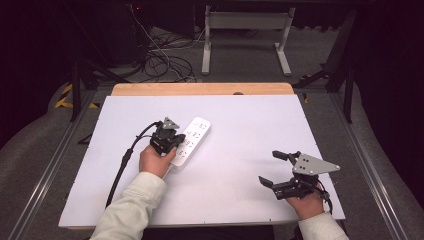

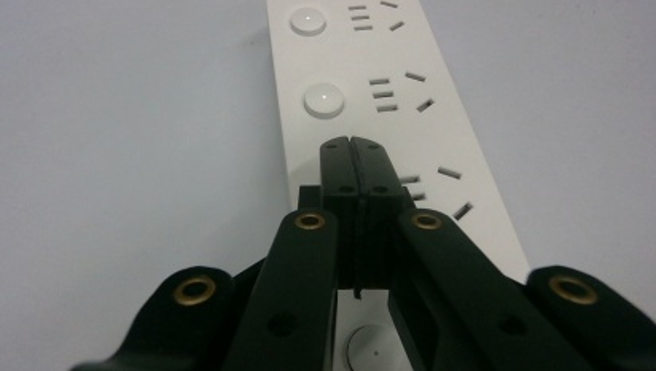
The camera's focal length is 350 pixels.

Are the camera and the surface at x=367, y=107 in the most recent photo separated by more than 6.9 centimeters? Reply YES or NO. YES
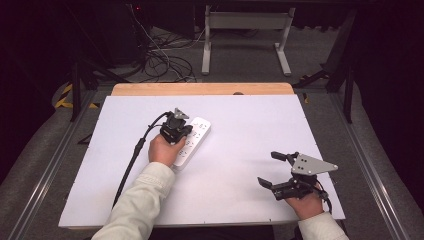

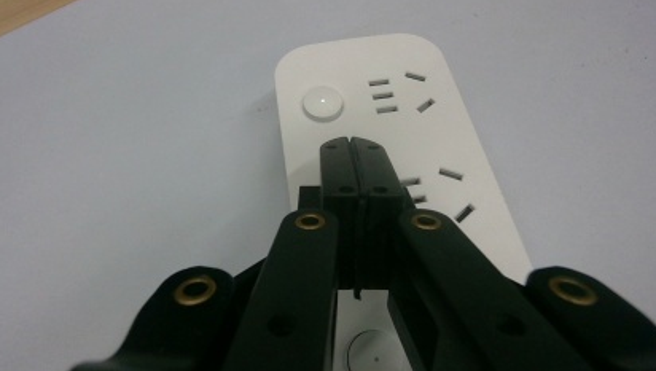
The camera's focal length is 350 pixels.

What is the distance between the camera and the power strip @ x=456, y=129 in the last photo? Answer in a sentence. Looking through the camera, the power strip @ x=456, y=129 in the last photo is about 12.4 centimeters away.
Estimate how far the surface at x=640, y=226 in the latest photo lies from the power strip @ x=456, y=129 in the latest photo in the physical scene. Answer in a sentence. Measured point to point, the power strip @ x=456, y=129 in the latest photo and the surface at x=640, y=226 in the latest photo are 8.8 centimeters apart.
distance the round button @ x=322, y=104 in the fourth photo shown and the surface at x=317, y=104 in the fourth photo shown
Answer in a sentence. The round button @ x=322, y=104 in the fourth photo shown and the surface at x=317, y=104 in the fourth photo shown sit about 0.2 centimeters from each other.
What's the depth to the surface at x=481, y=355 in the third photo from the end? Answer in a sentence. The surface at x=481, y=355 in the third photo from the end is at a depth of 4.7 centimeters.
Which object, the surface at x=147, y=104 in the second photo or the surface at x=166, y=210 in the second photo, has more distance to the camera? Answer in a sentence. Of the surface at x=147, y=104 in the second photo and the surface at x=166, y=210 in the second photo, the camera is farther from the surface at x=147, y=104 in the second photo.
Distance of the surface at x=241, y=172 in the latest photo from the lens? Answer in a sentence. The scene depth at the surface at x=241, y=172 in the latest photo is 15.0 centimeters.
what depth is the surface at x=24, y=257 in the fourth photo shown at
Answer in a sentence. Looking through the camera, the surface at x=24, y=257 in the fourth photo shown is about 13.5 centimeters away.
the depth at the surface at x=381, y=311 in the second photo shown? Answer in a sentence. In camera coordinates, the surface at x=381, y=311 in the second photo shown has a depth of 8.8 centimeters.
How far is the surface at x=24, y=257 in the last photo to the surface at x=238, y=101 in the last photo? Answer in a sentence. A straight line from the surface at x=24, y=257 in the last photo to the surface at x=238, y=101 in the last photo would be 10.8 centimeters long.
